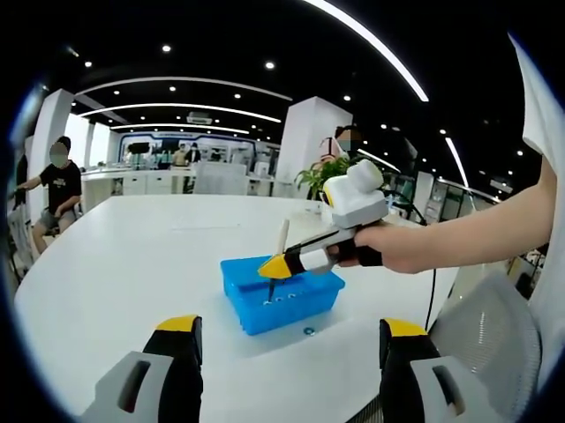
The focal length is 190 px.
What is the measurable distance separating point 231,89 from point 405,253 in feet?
14.177

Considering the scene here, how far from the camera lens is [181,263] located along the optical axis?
1.082 feet

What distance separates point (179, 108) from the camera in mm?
3423

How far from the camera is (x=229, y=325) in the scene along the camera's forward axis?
0.221 metres

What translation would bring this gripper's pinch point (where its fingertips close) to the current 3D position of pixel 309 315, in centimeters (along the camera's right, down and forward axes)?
(2.2, 7.1, 14.7)

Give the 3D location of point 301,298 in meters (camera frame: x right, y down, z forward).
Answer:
(0.011, 0.089, 0.230)

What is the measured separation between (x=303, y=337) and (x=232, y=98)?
4.766 meters

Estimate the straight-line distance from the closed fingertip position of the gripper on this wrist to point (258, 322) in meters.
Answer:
0.115

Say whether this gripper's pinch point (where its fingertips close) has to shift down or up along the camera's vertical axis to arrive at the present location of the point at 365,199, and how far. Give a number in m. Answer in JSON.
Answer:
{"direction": "up", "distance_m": 0.093}

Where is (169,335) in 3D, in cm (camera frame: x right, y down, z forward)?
(-6.3, 5.4, 6.9)

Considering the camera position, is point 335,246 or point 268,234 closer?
point 335,246

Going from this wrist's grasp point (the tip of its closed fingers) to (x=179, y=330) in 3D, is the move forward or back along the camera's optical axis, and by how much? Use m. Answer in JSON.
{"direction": "back", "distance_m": 0.040}

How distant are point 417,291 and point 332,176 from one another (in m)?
0.559

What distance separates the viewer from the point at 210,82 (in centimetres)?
254.4

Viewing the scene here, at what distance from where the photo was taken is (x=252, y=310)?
0.194 metres

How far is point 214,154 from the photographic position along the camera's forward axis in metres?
4.369

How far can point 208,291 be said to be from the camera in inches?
10.97

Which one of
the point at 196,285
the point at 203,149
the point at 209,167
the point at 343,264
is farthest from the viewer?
the point at 203,149

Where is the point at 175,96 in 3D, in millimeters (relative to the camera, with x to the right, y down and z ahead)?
(-2751, -3133, 2862)

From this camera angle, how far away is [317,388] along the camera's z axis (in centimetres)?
15.0

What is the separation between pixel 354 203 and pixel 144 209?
2.571 ft

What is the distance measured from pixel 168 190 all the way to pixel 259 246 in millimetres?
2321

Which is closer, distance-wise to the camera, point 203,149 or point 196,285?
point 196,285

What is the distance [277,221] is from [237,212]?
0.177 m

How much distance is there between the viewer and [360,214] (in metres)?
0.201

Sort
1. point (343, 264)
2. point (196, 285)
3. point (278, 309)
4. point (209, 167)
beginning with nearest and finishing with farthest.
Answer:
point (278, 309), point (343, 264), point (196, 285), point (209, 167)

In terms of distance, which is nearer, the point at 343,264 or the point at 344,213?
the point at 344,213
